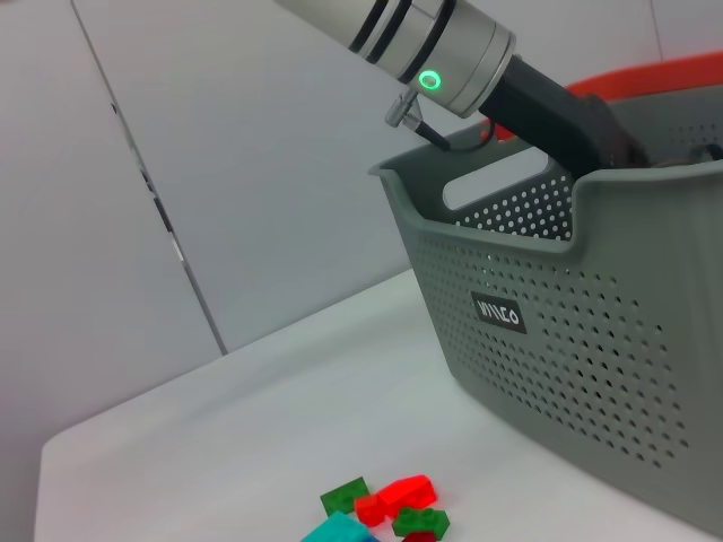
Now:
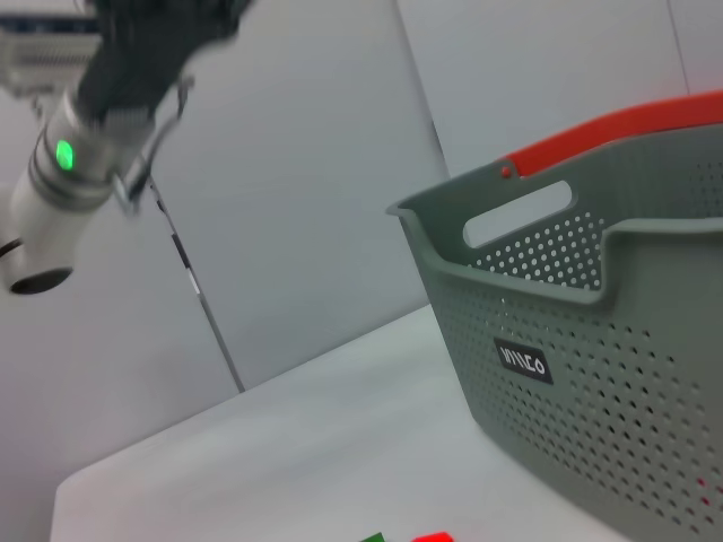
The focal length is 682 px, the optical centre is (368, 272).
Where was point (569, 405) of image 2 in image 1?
[542, 353]
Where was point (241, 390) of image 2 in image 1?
[224, 352]
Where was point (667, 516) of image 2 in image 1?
[631, 453]
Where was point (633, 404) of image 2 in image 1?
[600, 348]
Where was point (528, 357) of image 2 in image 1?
[503, 309]
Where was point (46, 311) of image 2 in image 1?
[29, 273]
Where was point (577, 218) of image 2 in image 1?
[553, 182]
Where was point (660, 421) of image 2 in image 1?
[625, 363]
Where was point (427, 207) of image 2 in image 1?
[409, 168]
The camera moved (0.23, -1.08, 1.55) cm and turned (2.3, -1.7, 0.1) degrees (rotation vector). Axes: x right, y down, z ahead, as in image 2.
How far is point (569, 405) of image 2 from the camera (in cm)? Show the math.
In image 1: (542, 353)
Lens distortion: small
Without the rotation = (542, 353) rotated by (-2.3, 1.7, -0.1) degrees = (565, 381)
Shift in y = 381 − 405 = -24 px
Pixels from centre = 381 − 272 = 109 px
Depth = (focal length × move down − pixels from centre × move ahead) ÷ shift = (682 × (-1.08) − 109 × 1.55) ÷ (-24) = (-736.56 − 168.95) ÷ (-24) = -905.51 ÷ (-24) = 37.7 cm
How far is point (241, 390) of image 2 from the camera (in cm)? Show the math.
In image 1: (224, 352)
Lens distortion: small
Without the rotation = (224, 352) rotated by (-2.3, 1.7, -0.1) degrees = (244, 380)
Shift in y = 380 − 390 = -10 px
Pixels from centre = 380 − 272 = 108 px
Depth = (focal length × move down − pixels from centre × move ahead) ÷ shift = (682 × (-1.08) − 108 × 1.55) ÷ (-10) = (-736.56 − 167.4) ÷ (-10) = -903.96 ÷ (-10) = 90.4 cm
